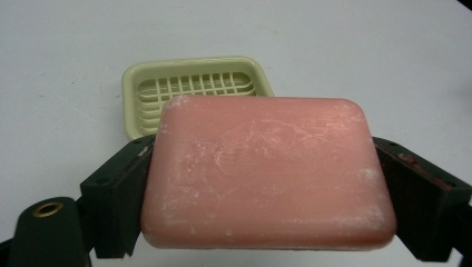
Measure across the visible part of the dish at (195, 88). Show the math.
Physical size ≈ 12.3 cm
Edges: (124, 105), (257, 63)
Size in pixels = √((257 - 124)² + (105 - 63)²) = 139 px
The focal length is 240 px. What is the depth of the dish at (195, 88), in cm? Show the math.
Depth = focal length × physical size / size in pixels = 240 × 12.3 / 139 = 21.2 cm
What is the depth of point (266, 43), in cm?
29.9
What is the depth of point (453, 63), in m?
0.347
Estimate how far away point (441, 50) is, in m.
0.361
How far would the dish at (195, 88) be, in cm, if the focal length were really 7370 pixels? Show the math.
Depth = focal length × physical size / size in pixels = 7370 × 12.3 / 139 = 652.2 cm
